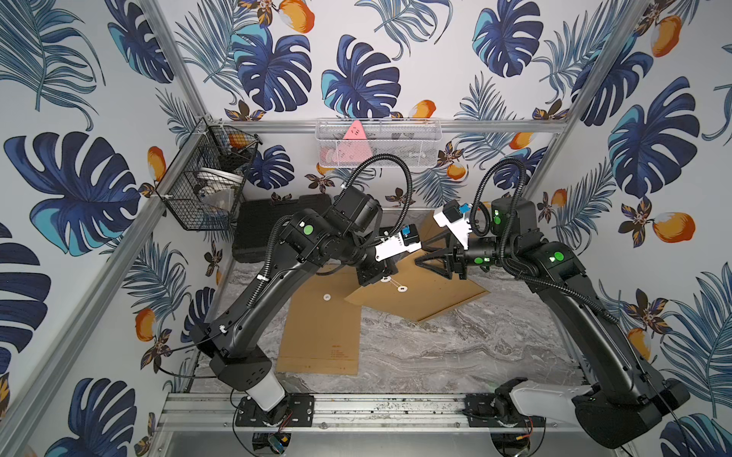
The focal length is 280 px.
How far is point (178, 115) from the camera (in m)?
0.837
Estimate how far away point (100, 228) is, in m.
0.581
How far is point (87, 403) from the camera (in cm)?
55.2
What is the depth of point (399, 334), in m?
0.901
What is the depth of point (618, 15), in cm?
73.4
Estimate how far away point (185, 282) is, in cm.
86.0
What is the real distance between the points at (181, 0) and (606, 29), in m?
1.100
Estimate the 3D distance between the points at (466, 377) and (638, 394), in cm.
48.6
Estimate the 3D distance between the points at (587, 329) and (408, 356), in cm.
53.0
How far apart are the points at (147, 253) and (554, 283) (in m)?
0.882
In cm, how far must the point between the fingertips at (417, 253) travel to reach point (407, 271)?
4.7
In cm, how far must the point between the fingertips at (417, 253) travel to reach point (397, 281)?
9.0
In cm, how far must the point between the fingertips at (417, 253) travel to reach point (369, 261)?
13.2
